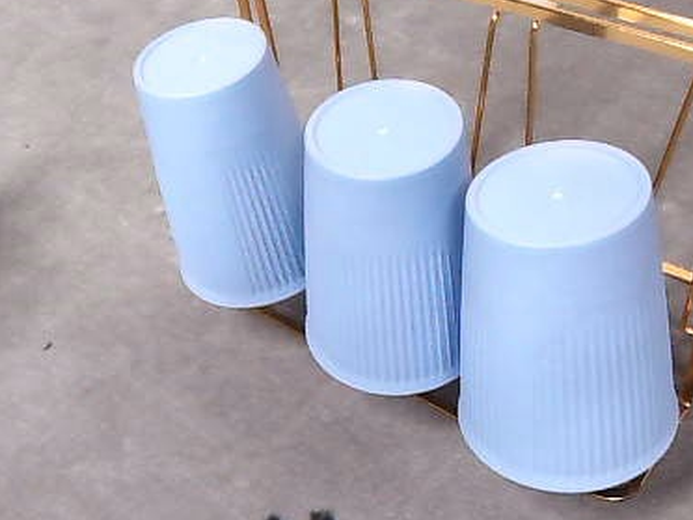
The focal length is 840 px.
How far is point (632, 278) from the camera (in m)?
0.262
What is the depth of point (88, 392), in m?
0.438
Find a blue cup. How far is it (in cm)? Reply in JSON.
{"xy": [215, 103], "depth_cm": 32.4}
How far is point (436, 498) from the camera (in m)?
0.367
